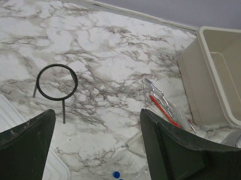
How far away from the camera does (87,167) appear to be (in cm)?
40.5

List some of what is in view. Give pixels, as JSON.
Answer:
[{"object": "metal wire clamp", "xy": [160, 98]}, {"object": "black wire ring", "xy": [63, 108]}]

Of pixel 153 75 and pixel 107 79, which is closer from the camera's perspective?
pixel 107 79

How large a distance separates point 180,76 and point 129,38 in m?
0.221

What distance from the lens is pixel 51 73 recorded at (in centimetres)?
46.0

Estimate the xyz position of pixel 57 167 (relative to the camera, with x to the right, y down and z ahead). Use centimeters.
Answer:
(-14.5, 17.8, 37.2)

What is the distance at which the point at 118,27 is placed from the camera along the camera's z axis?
59.8 cm

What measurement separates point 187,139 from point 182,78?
0.545 m

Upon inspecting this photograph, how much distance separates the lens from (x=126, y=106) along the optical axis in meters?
0.497

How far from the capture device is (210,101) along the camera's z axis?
0.471 m

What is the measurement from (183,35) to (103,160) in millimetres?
561

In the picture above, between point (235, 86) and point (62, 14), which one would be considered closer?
point (62, 14)

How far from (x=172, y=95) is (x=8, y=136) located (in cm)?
53.2

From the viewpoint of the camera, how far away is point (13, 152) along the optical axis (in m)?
0.074

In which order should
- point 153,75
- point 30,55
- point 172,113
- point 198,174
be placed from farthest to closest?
point 153,75 > point 172,113 > point 30,55 > point 198,174

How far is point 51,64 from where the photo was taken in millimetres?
471

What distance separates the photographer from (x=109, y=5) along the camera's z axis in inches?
24.60

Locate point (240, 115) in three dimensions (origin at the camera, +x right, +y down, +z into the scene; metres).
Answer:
(0.394, 0.086, 0.581)
